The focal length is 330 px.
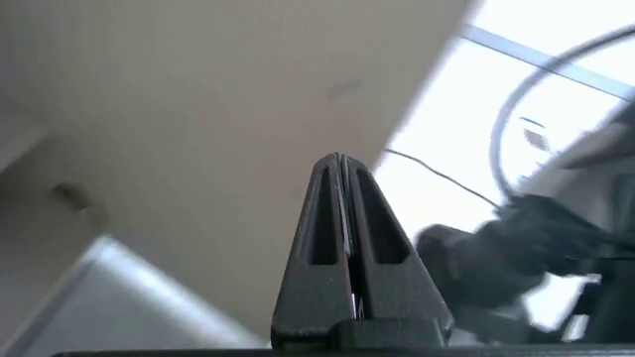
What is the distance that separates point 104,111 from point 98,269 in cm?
48.9

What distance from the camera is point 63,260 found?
59.5 cm

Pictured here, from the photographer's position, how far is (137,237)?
669mm

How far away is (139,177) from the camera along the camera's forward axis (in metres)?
0.51

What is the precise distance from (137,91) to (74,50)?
7.2cm

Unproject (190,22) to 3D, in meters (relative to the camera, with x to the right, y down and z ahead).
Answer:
(-0.118, -0.149, 0.294)

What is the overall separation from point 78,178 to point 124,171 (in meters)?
0.11

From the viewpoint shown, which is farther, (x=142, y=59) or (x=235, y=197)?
(x=235, y=197)

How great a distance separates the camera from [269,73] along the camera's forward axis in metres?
0.33

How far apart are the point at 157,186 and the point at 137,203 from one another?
0.276ft

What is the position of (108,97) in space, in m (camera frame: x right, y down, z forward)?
(-0.255, -0.105, 0.385)

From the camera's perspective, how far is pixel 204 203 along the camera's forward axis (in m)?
0.53

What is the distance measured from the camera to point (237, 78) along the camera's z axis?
1.104 ft

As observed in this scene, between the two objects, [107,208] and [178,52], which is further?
[107,208]

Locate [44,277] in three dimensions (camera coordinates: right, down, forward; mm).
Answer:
(-493, 168, 568)

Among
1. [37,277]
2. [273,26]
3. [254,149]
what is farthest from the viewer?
[37,277]

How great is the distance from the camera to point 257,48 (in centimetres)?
30.5

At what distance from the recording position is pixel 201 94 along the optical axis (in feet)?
1.18

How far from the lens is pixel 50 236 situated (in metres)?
0.61

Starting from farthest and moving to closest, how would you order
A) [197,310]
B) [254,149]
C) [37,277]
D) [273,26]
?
[197,310], [37,277], [254,149], [273,26]

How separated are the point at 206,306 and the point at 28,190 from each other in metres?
0.43

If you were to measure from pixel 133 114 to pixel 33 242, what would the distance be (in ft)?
1.34
